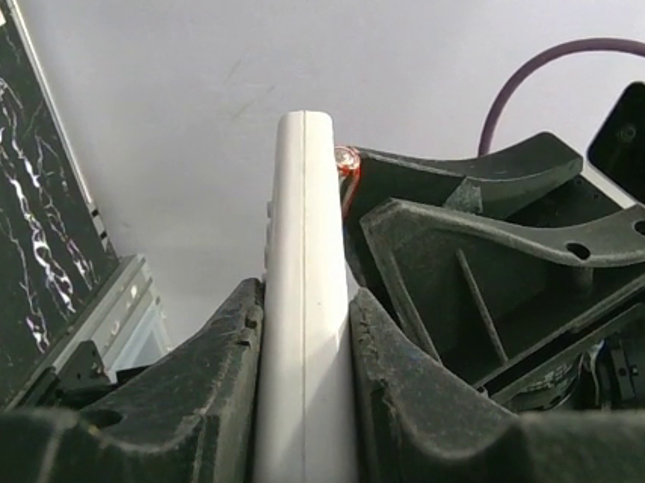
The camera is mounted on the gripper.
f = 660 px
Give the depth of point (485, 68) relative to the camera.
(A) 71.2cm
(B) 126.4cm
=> A
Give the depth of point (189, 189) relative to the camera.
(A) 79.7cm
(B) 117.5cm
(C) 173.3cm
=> A
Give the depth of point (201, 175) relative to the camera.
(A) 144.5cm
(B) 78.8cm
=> B
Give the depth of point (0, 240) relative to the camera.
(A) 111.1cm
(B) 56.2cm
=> B
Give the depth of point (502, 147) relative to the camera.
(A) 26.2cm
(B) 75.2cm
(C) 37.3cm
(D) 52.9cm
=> B
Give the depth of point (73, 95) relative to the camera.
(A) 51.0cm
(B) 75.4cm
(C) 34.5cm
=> B
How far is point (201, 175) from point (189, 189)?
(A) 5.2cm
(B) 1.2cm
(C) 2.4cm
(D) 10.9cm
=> C
